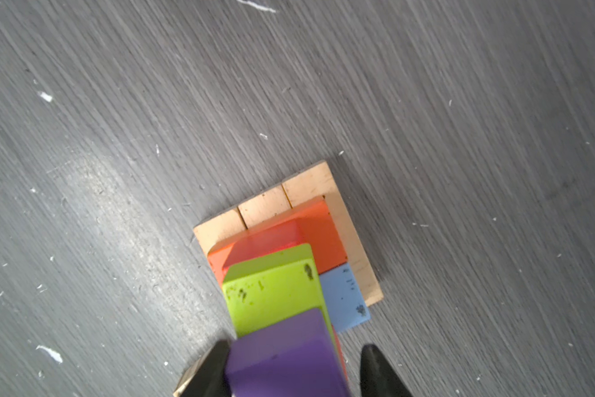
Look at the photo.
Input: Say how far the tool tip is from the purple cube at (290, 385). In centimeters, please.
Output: roughly 1.1 cm
